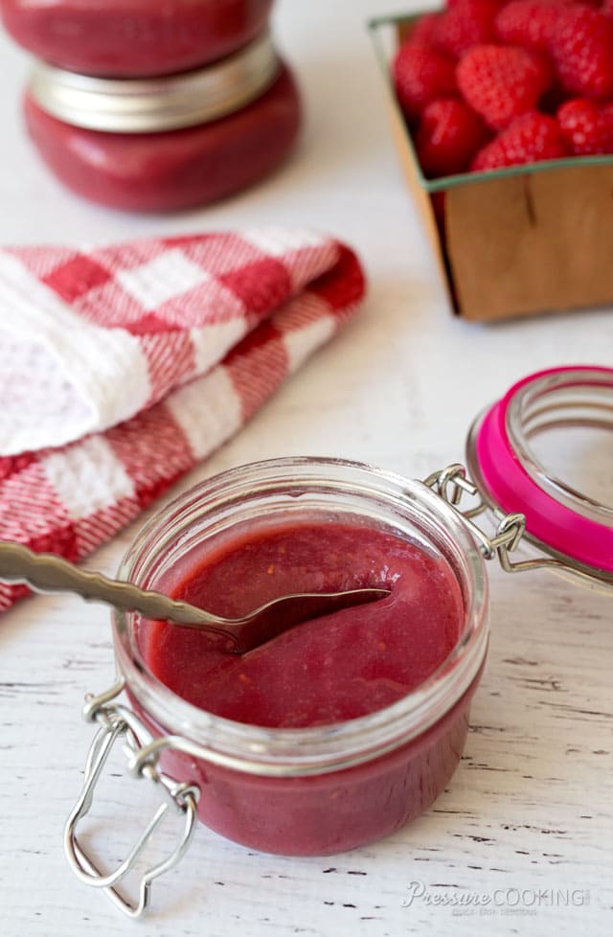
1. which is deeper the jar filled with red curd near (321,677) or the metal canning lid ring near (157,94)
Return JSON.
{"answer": "metal canning lid ring"}
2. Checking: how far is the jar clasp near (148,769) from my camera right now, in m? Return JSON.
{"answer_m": 0.312}
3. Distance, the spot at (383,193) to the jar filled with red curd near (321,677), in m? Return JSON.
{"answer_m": 0.253}
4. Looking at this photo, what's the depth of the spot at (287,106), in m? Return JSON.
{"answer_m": 0.537}
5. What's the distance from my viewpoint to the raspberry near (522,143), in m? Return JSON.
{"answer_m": 0.452}
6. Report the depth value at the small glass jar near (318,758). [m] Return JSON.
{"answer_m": 0.307}
